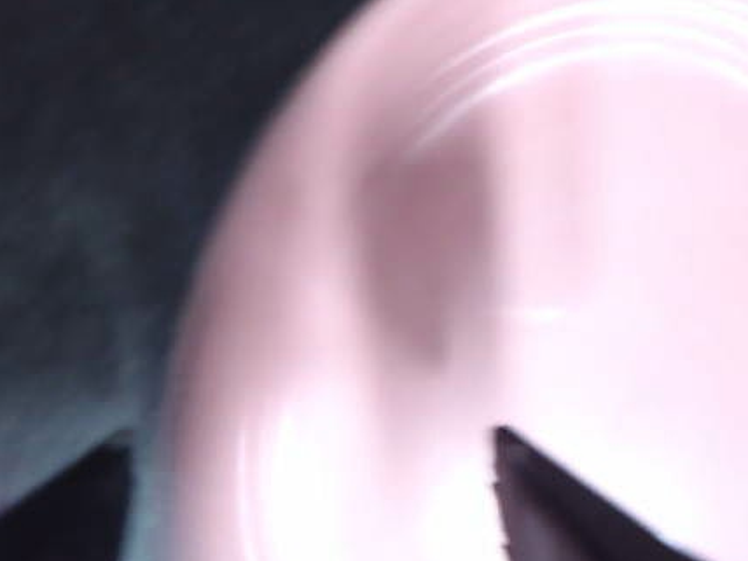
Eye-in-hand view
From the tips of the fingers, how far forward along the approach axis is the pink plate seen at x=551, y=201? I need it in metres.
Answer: About 0.065 metres
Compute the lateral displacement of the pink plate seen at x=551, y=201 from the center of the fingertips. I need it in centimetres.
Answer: Right by 5.2 centimetres
